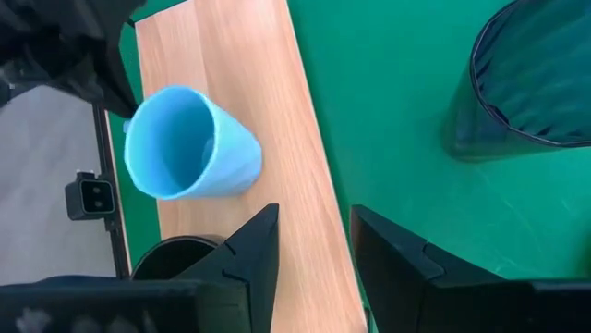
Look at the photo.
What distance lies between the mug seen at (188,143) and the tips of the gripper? The fingertips are 225 mm from the mug seen at (188,143).
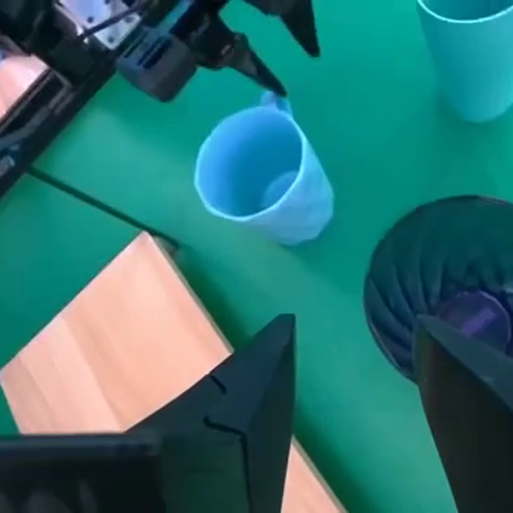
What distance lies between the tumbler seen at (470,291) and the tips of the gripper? The fingertips are 249 mm from the tumbler seen at (470,291).
